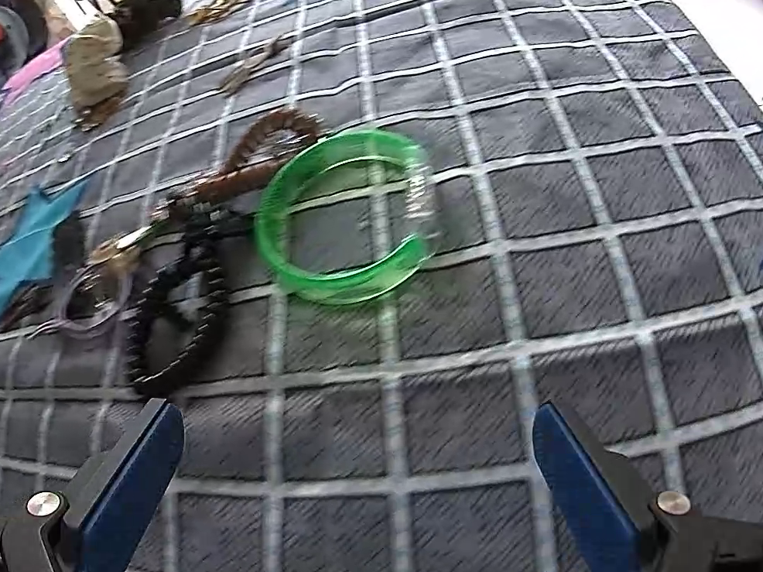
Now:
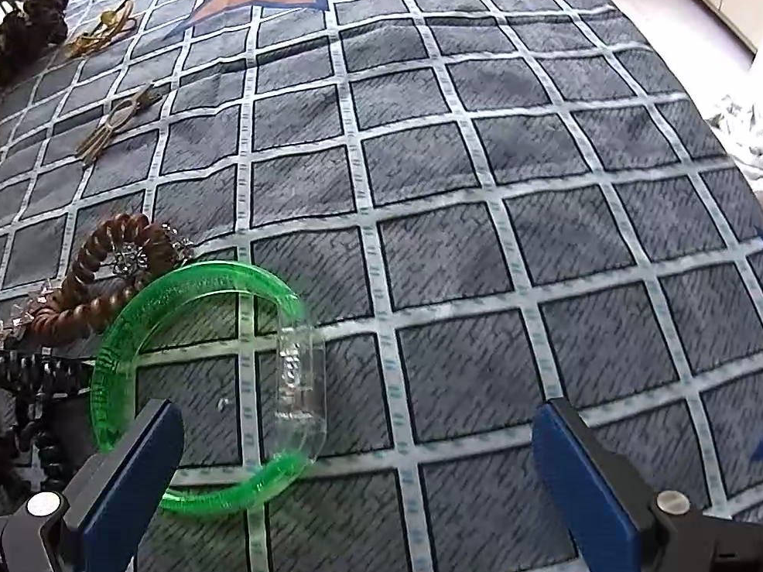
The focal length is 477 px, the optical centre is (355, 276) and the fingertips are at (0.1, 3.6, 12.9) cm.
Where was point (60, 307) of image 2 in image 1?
[226, 173]
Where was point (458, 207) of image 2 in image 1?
[525, 101]
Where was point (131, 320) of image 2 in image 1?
[286, 179]
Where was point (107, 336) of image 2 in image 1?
[268, 190]
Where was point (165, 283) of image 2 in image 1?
[315, 150]
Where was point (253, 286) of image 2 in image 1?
[384, 149]
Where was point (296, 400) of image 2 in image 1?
[423, 204]
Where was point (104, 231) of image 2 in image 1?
[262, 124]
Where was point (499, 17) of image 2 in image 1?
out of view
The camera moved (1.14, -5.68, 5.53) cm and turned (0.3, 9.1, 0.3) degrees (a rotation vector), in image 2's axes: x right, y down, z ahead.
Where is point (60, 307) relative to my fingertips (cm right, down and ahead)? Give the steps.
Match in image 1: (226, 173)
Lens distortion: too large to triangulate
Estimated depth ~ 15.2 cm
Right of the camera ~ -10.9 cm
Down from the camera ~ 1.2 cm
From the fingertips = (right, down, depth) - fingertips = (-10.9, 1.2, 15.2) - (0.1, 3.6, 12.9) = (-11.0, -2.4, 2.3) cm
If I closed now, would that point be between the fingertips? no
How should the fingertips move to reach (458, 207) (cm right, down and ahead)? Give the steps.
Match in image 1: (525, 101)
Lens distortion: too large to triangulate
Estimated depth ~ 15.4 cm
Right of the camera = (x - centre x) * depth / focal length = (458 - 355) * 15.4 / 477 = 3.3 cm
Down from the camera = (y - centre y) * depth / focal length = (207 - 276) * 15.4 / 477 = -2.2 cm
From the fingertips = (right, down, depth) - fingertips = (3.3, -2.2, 15.4) - (0.1, 3.6, 12.9) = (3.2, -5.8, 2.5) cm
If I closed now, would that point be between the fingertips? no
